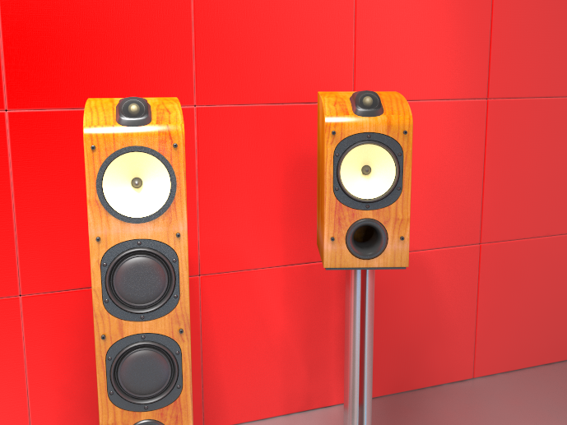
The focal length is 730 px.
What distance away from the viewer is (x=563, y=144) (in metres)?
2.58

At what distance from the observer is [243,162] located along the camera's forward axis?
7.05 ft

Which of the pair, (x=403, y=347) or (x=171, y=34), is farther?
(x=403, y=347)

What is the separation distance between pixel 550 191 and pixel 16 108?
180 centimetres

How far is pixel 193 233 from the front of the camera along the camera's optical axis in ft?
7.00

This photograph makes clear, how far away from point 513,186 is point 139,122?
151 centimetres

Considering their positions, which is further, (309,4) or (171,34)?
(309,4)

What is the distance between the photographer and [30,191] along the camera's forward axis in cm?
195

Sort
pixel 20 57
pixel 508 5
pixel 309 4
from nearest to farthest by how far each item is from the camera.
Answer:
pixel 20 57 → pixel 309 4 → pixel 508 5

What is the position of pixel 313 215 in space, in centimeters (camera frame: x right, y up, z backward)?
(9, -1, -227)

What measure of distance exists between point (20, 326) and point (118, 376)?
1.81ft

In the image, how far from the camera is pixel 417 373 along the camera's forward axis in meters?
2.53

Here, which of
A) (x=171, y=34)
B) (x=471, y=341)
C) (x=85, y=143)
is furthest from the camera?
(x=471, y=341)

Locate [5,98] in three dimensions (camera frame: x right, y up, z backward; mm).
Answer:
(-716, 294, -1884)

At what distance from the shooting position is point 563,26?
97.7 inches

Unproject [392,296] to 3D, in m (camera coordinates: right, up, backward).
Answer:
(0.36, -0.28, -2.43)

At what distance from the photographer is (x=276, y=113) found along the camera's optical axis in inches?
85.0

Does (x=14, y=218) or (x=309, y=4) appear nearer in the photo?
(x=14, y=218)

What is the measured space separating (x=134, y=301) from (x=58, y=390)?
684mm

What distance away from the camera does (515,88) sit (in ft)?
8.06

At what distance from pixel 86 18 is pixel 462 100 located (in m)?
1.21

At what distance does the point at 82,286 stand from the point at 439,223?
1.17 meters

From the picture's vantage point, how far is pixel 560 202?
2.62m
